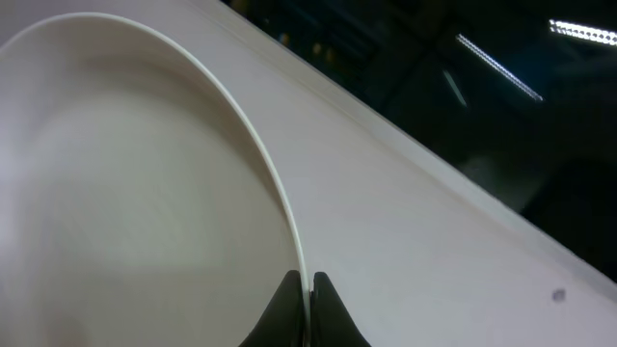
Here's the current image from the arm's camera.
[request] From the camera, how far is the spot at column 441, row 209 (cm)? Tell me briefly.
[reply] Around 38.9 centimeters.
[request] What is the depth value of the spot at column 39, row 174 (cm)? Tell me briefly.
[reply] Estimated at 12.1 centimeters.
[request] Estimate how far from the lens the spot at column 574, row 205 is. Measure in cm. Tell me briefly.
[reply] Close to 140.4 centimeters.
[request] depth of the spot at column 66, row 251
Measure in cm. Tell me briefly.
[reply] Estimated at 12.6 centimeters.
